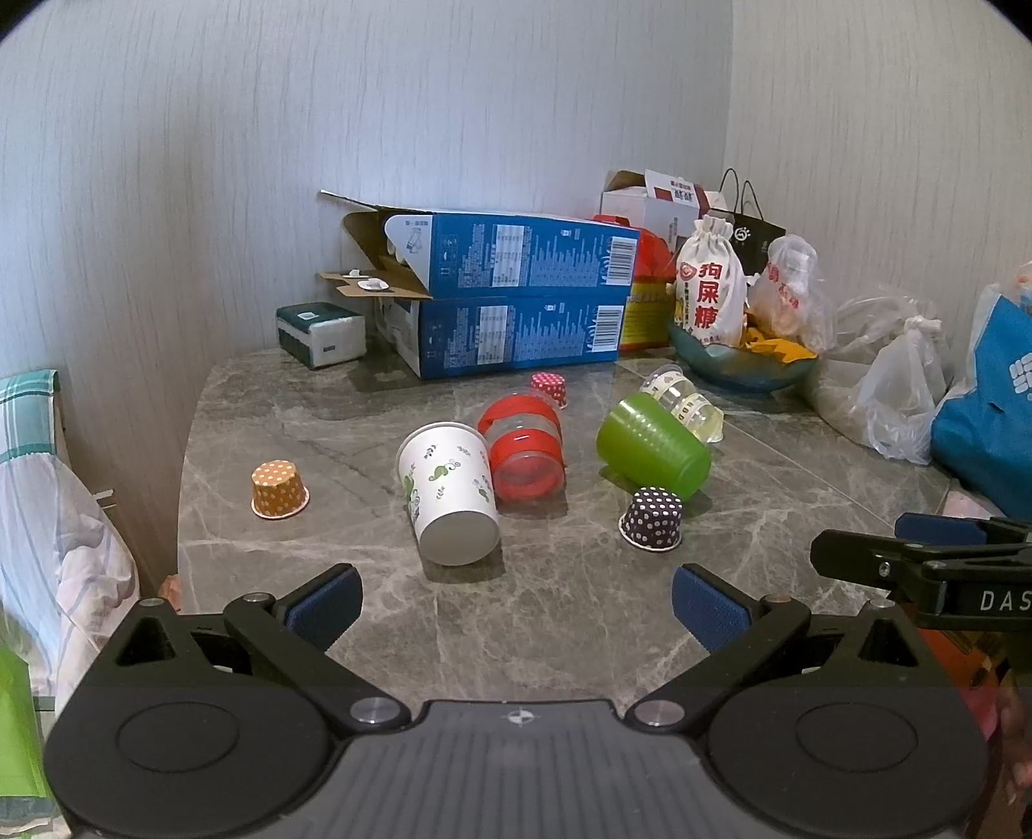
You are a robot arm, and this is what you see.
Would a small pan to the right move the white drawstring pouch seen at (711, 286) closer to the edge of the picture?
no
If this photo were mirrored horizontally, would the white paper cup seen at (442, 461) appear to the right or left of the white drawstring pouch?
right
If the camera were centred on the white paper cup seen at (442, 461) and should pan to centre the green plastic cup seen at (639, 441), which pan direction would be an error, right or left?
left
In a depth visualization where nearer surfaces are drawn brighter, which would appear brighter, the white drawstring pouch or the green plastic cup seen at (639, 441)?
the green plastic cup
